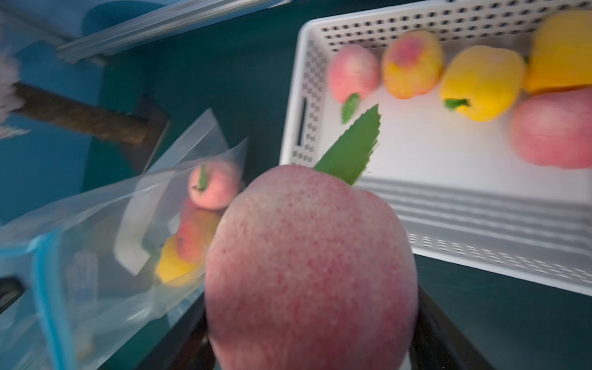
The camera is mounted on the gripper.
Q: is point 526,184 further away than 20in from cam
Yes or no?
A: no
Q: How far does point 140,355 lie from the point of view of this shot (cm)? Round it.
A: about 53cm
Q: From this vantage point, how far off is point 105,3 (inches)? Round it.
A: about 21in
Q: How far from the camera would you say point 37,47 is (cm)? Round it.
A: about 63cm
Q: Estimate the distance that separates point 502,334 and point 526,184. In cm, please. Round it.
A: about 15cm
